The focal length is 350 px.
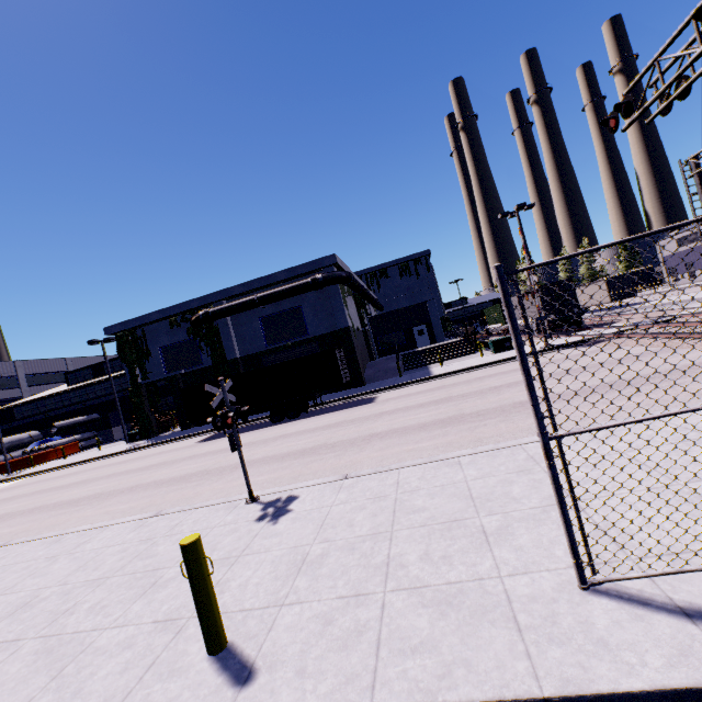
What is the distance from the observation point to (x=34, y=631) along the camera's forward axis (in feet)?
16.3

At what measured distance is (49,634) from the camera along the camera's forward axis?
15.7 feet

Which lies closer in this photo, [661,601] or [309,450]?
[661,601]

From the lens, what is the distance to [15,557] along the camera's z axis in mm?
8391

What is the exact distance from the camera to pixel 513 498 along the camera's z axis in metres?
5.15

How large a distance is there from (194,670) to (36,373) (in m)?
72.2

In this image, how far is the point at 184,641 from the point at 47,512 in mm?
14124

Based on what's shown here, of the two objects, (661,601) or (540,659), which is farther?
(661,601)

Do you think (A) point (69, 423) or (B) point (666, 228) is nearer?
(B) point (666, 228)

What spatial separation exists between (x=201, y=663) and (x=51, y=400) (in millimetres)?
55803

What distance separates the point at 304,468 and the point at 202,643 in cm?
657

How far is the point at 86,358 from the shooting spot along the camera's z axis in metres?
65.5

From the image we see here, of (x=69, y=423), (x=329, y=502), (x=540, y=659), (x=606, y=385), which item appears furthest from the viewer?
(x=69, y=423)

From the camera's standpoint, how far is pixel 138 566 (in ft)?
20.2

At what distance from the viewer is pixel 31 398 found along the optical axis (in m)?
46.7

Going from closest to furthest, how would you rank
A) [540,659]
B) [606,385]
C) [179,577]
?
[540,659] → [179,577] → [606,385]

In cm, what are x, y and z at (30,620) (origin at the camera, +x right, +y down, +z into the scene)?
(-486, 408, 531)

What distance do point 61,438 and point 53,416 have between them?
4.76m

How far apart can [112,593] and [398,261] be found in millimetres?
54817

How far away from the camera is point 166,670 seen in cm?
359

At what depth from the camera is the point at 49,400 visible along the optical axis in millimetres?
45188

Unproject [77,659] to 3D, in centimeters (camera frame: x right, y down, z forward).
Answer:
(-322, 363, 412)

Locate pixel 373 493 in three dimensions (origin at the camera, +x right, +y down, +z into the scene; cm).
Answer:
(43, 270, 667)
